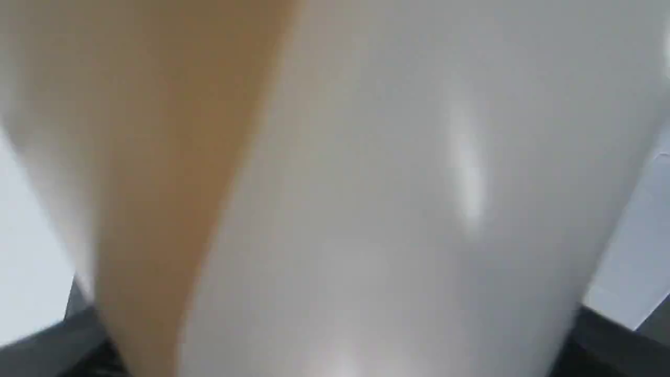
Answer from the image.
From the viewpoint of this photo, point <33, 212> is 39cm away.
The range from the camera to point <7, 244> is 37cm.
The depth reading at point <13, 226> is 37cm.
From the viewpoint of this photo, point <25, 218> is 38cm away.
